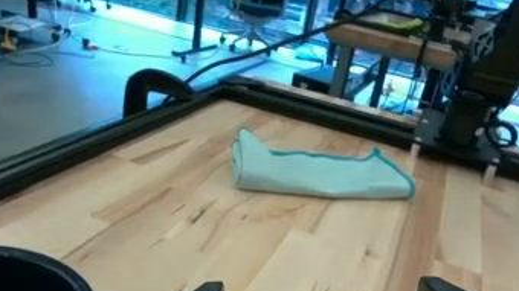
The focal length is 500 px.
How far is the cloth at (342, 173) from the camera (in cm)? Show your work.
True span ≈ 20.7 cm
Endpoints: (234, 157), (413, 184)
Span in the image = sqrt((413 - 234)^2 + (184 - 157)^2) = 181 px
Distance from the camera = focal length * true span / span in the image = 500 * 20.7 / 181 = 57.2 cm
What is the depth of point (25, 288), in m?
0.220
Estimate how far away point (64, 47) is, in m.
3.821
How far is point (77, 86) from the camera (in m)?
3.133
